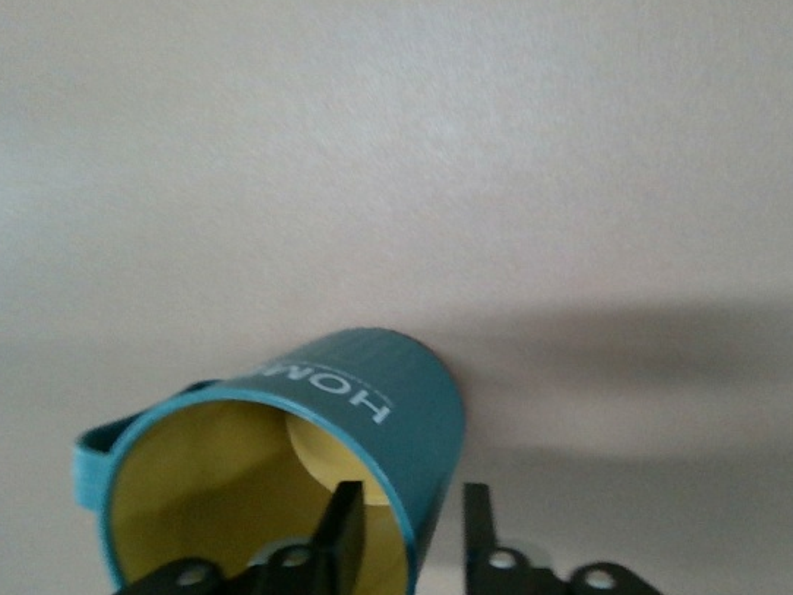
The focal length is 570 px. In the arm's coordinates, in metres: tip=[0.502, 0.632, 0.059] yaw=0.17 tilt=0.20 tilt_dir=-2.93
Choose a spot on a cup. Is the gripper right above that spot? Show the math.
Cup: pixel (230, 468)
Spot straight below the gripper: (415, 516)
Error right in the image ~ -0.072 m
Error up in the image ~ 0.001 m
Image right, in the arm's axes = (cos(yaw), sin(yaw)) = (cos(0.17), sin(0.17)) = (0.986, 0.169)
Image up, in the arm's axes = (-sin(yaw), cos(yaw)) = (-0.169, 0.986)
Move = error right * image right + error up * image up = -0.072 * (0.986, 0.169) + 0.001 * (-0.169, 0.986) = (-0.071, -0.011) m
Goal = tip + move = (0.502, 0.632) + (-0.071, -0.011) = (0.431, 0.621) m
Distance to move = sqrt((-0.071)**2 + (-0.011)**2) = 0.072 m
Lined up (within 0.02 m)? 0.072 >= 0.02, so no
